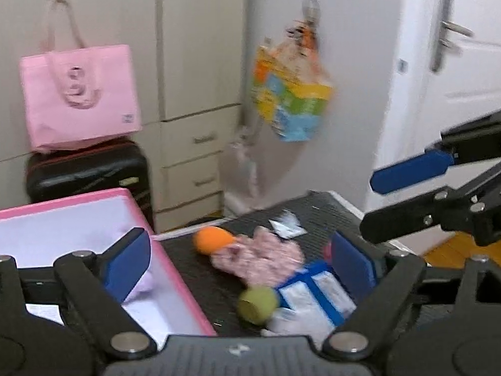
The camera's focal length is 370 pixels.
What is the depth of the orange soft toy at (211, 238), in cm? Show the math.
Actual span ≈ 4.8 cm
Endpoints: (195, 247), (227, 231)
Span in the image = √((227 − 195)² + (247 − 231)²) = 36 px
Distance from the camera = focal length × actual span ÷ span in the image = 370 × 4.8 ÷ 36 = 49.3 cm
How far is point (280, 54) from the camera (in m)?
1.101
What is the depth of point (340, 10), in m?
0.965
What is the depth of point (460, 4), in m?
0.885
